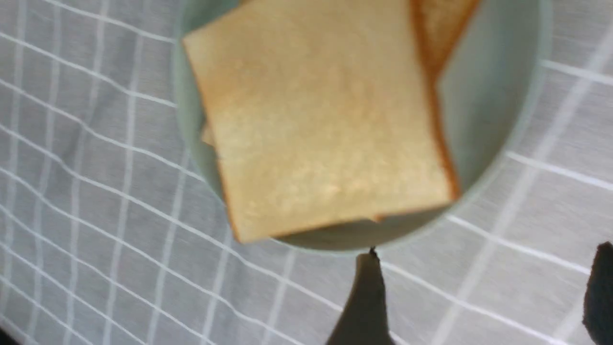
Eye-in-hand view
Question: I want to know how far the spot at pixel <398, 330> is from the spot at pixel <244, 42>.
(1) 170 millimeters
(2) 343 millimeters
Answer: (1)

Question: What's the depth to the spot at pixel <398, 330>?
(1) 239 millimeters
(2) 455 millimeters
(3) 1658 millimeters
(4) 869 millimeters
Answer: (1)

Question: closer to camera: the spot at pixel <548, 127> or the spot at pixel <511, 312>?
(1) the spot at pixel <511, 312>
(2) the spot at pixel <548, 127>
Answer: (2)

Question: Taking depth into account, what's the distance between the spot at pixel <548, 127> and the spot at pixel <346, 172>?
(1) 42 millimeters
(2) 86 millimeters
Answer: (2)

